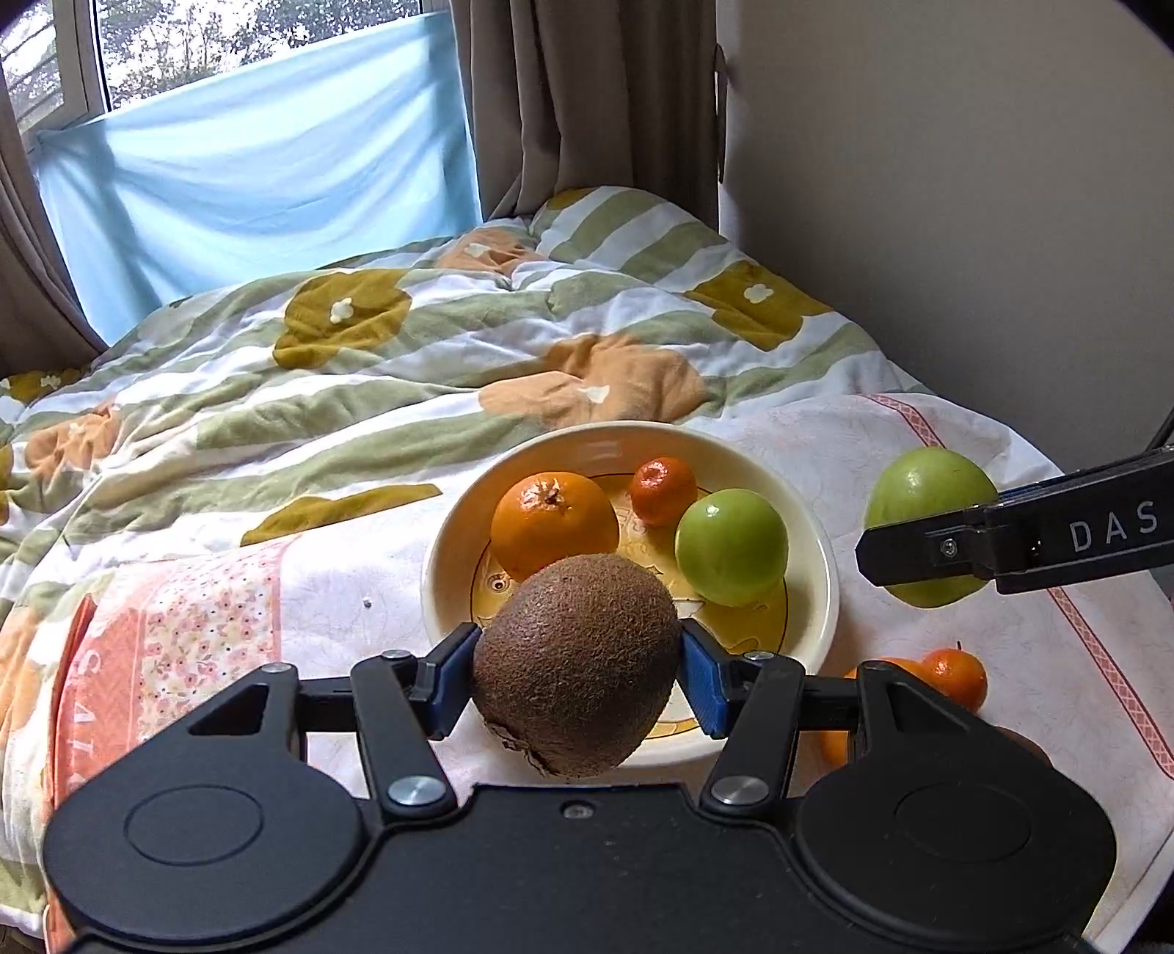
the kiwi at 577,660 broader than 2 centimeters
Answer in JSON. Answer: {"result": true}
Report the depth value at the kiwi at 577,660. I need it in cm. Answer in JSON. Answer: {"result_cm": 11.9}
